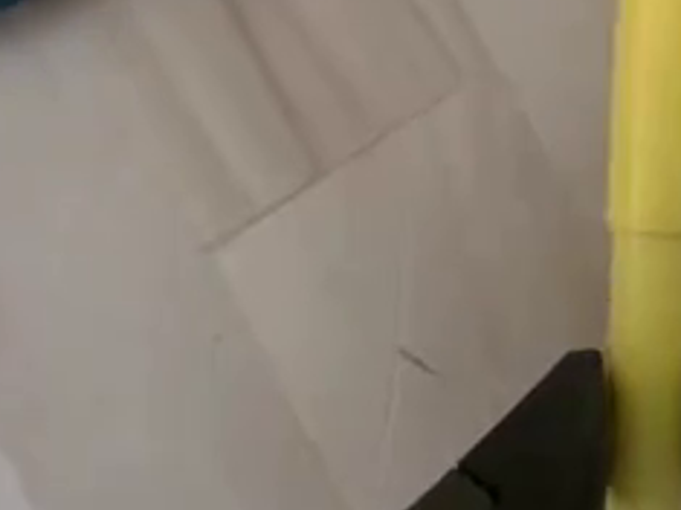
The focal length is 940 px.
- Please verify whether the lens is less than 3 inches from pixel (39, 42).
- No.
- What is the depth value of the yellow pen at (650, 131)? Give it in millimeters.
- About 86 millimeters.
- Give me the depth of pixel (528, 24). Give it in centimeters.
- About 11.0 centimeters.
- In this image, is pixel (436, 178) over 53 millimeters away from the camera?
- Yes.
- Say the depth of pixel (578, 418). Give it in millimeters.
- About 83 millimeters.
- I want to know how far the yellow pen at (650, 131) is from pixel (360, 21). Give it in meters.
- About 0.044 meters.
